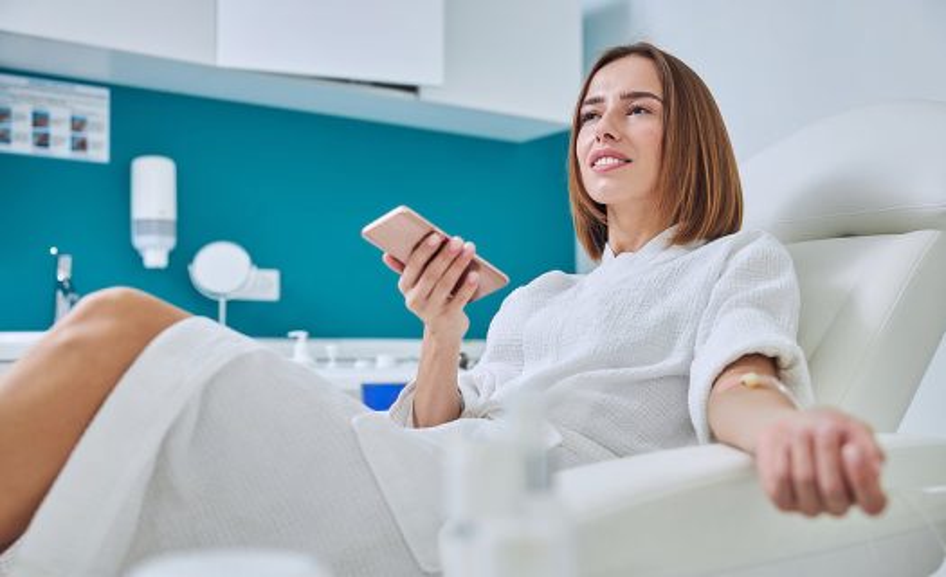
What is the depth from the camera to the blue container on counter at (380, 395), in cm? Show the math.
Opposite edges: (360, 386), (405, 386)
Real size across the line of sight: about 12.1 cm
Size in the image = 405 - 360 = 45 px
Focal length: about 950 px
Depth = focal length * real size / size in the image = 950 * 12.1 / 45 = 255.4 cm
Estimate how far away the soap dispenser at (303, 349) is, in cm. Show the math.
Opposite edges: (297, 329), (304, 365)
Real size across the line of sight: about 10.5 cm
Size in the image = sqrt((304 - 297)^2 + (365 - 329)^2) = 37 px
Depth = focal length * real size / size in the image = 950 * 10.5 / 37 = 269.6 cm
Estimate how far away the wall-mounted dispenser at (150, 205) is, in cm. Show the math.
Opposite edges: (153, 155), (153, 269)
Real size across the line of sight: about 32.6 cm
Size in the image = 269 - 155 = 114 px
Depth = focal length * real size / size in the image = 950 * 32.6 / 114 = 271.7 cm
